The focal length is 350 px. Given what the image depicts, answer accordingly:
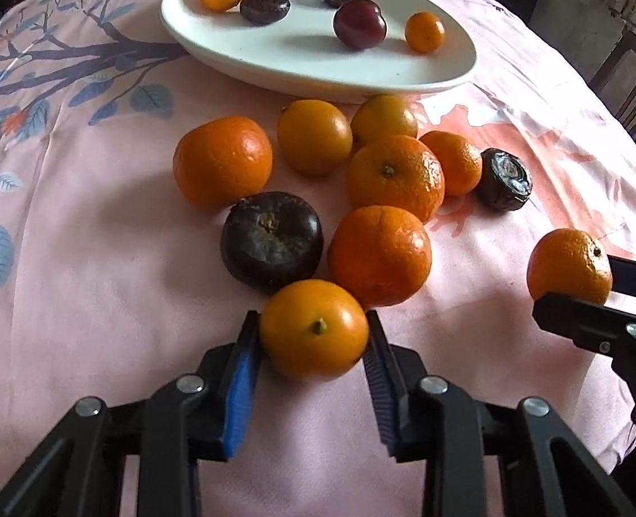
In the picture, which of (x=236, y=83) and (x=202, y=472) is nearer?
(x=202, y=472)

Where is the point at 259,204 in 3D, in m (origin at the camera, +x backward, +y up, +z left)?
(-0.136, 0.021, 0.023)

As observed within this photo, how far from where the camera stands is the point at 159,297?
5.11 inches

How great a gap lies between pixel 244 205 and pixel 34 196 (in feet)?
0.40

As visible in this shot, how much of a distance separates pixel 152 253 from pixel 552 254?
0.17 m

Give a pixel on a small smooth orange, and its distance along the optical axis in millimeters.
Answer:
(314, 331), 94 millimeters

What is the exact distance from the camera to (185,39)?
0.520 feet

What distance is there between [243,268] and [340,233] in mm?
38

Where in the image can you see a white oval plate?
[311, 78]

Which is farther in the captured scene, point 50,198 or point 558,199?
point 558,199

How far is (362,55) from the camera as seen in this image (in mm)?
228

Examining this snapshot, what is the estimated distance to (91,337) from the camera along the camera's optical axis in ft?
0.38

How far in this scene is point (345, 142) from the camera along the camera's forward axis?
0.15 m

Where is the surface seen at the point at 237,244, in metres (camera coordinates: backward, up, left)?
(-0.126, 0.005, 0.030)

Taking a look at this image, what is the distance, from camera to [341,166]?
6.79 inches

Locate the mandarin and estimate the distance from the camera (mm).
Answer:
(569, 266), 119 mm

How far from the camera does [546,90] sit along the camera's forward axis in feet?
0.91

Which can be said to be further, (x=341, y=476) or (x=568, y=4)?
(x=568, y=4)

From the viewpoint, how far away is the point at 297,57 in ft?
0.70

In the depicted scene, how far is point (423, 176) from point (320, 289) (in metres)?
0.07
